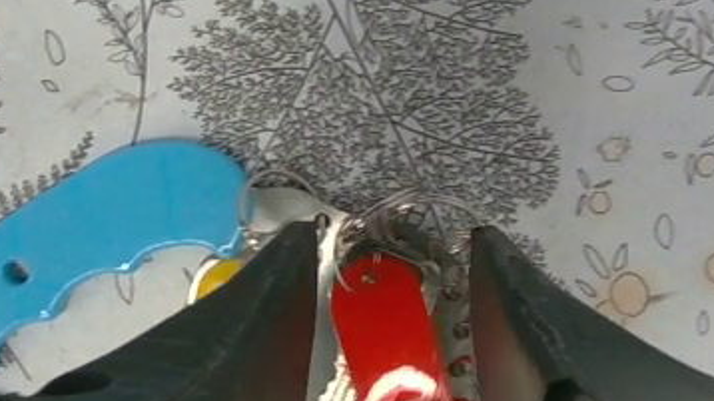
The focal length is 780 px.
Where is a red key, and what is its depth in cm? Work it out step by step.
Position in the image: (381, 320)
Endpoints: (348, 363), (437, 341)
Size in pixels = √((437 − 348)² + (363 − 341)²) = 92 px
True size ≈ 2.1 cm
Distance = focal length × true size ÷ size in pixels = 780 × 2.1 ÷ 92 = 17.8 cm
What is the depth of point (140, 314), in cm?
19.1
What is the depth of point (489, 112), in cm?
18.9
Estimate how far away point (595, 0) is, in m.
0.188
